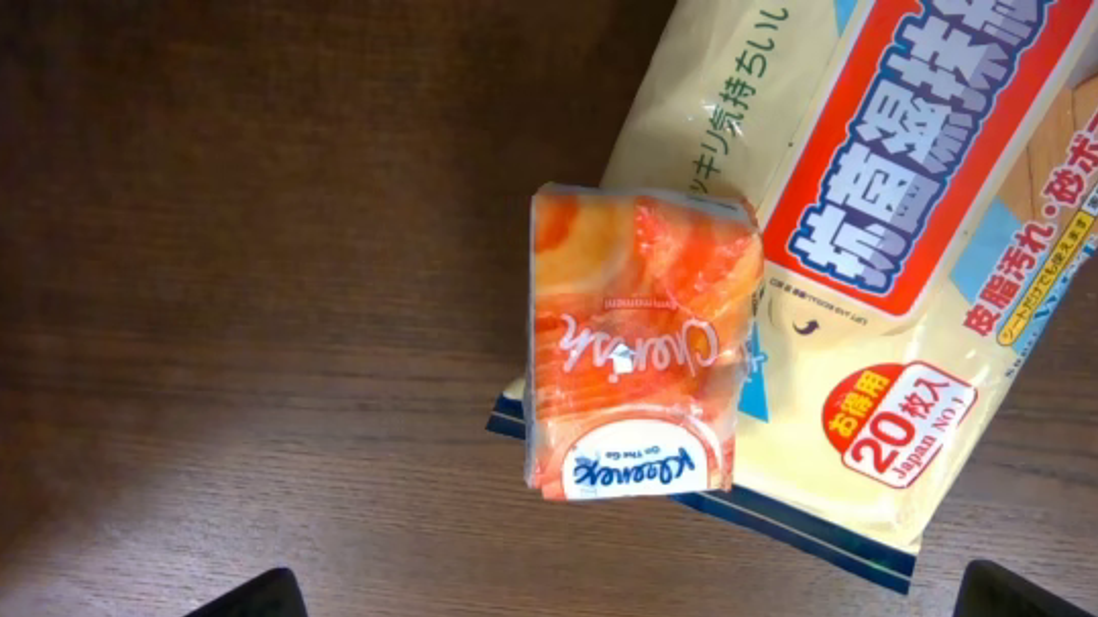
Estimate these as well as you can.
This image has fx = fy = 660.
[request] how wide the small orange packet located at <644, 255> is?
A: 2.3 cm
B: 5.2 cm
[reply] B
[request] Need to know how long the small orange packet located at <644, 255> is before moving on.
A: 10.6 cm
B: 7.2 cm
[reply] B
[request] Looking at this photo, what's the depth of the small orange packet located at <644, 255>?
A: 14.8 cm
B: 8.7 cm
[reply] A
